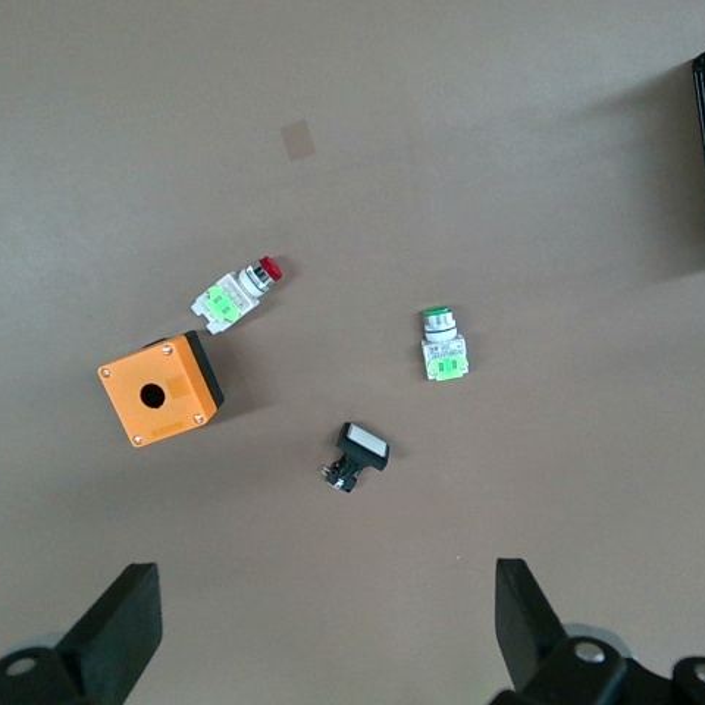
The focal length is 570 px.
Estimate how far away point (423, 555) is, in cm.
58.6
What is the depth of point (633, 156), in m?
0.499
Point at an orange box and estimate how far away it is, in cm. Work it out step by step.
Position in the image: (165, 392)
Edge pixels: (145, 348), (180, 432)
Size in pixels = sqrt((180 - 145)^2 + (432 - 348)^2) = 91 px
Real size ≈ 7.8 cm
Distance from the camera = focal length * real size / size in pixels = 570 * 7.8 / 91 = 48.9 cm
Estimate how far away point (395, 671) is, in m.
0.617
